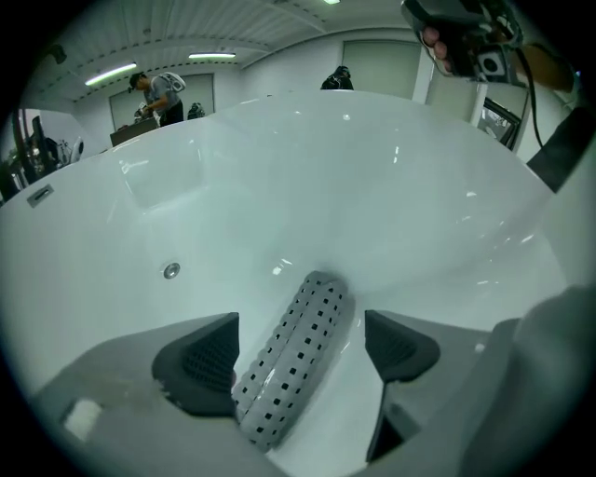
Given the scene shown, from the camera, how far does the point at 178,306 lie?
0.32 m

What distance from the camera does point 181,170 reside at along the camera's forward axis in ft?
2.13

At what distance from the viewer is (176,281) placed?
369mm

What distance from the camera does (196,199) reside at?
2.317ft

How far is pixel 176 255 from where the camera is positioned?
43.7cm

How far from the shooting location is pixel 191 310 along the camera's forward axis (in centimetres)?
32.6

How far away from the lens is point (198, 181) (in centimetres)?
74.1
